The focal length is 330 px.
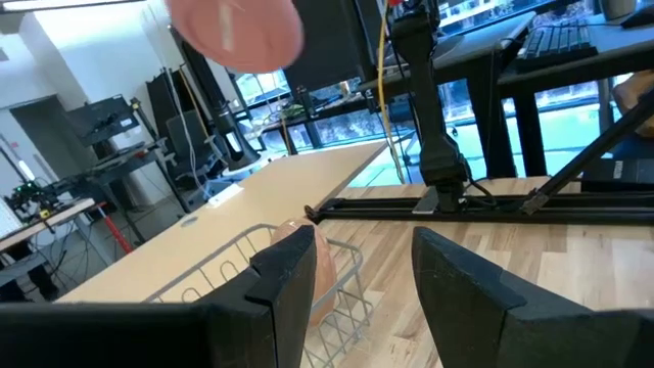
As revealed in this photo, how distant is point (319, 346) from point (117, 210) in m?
3.54

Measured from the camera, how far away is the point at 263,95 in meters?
3.69

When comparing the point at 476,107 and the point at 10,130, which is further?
the point at 10,130

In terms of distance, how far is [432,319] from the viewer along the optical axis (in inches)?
3.48

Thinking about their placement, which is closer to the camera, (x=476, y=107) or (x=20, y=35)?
(x=476, y=107)

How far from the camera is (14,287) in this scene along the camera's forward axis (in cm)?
283.0

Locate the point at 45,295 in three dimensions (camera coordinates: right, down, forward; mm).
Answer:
(-2625, 1004, 3017)

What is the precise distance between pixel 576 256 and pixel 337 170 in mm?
883

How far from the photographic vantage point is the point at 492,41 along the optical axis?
863 millimetres

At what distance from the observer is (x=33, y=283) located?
9.842ft

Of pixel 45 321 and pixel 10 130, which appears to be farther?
pixel 10 130

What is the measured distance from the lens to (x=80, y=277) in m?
3.03

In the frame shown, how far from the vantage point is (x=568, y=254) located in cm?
50.9

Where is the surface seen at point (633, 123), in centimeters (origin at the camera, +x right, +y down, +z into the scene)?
(42.7, -9.0, 46.1)

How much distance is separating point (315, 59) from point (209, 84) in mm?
935

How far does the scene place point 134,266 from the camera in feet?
3.73

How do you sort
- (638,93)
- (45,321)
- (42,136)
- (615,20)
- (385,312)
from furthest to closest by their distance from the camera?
1. (42,136)
2. (638,93)
3. (615,20)
4. (385,312)
5. (45,321)

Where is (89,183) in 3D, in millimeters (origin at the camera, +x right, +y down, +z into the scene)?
(-2238, -34, 3045)

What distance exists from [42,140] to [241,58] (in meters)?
4.68

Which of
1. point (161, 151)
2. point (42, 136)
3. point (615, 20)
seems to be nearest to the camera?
point (615, 20)

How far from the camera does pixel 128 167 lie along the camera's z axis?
3100 millimetres

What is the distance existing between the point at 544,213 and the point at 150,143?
10.994 ft

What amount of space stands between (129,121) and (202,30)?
10.438ft
